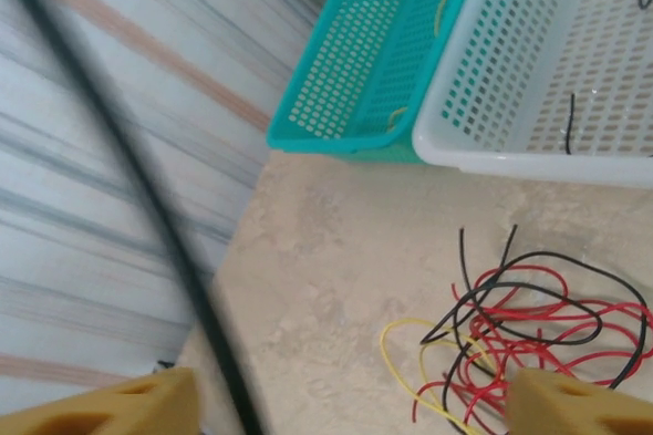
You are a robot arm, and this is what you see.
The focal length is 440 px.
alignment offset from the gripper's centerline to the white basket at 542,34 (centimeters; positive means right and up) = [18, 5]
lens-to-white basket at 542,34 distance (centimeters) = 42
